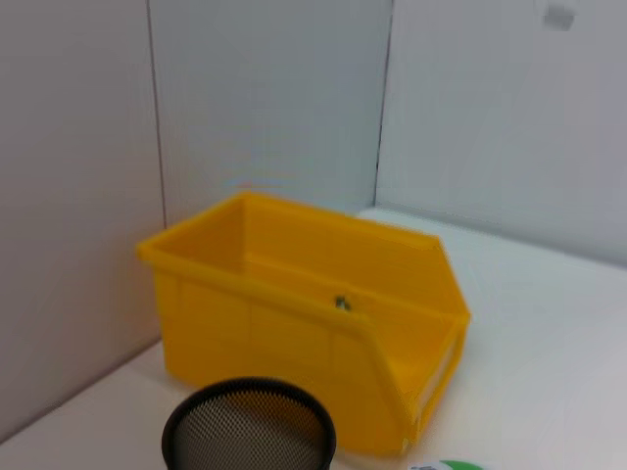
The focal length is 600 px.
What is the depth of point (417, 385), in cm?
39.2
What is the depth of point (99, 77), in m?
0.414
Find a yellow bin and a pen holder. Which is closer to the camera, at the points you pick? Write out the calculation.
Yellow bin: at (313, 324), depth: about 37.5 cm
Pen holder: at (250, 435), depth: about 32.5 cm
Depths: 32.5 < 37.5
Closer to the camera: pen holder
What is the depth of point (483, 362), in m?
0.516
